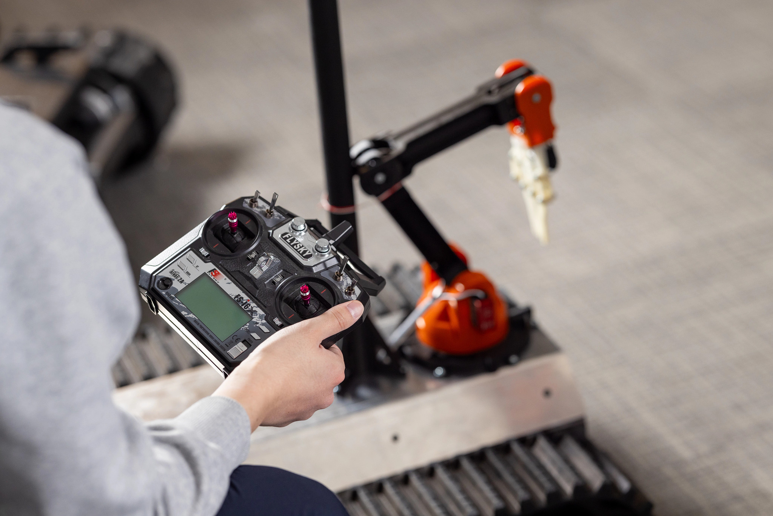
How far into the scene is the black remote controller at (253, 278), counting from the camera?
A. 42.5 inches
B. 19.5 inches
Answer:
A
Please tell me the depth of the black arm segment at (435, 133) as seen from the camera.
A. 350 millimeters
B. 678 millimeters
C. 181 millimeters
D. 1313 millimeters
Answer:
D
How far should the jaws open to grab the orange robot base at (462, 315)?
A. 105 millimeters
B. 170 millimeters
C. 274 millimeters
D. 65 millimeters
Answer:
A
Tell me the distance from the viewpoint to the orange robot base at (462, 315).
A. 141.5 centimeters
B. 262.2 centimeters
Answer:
A
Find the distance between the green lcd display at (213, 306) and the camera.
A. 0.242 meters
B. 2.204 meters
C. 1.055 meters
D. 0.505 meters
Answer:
C
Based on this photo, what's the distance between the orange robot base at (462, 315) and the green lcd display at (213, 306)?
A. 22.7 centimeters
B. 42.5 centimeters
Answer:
B
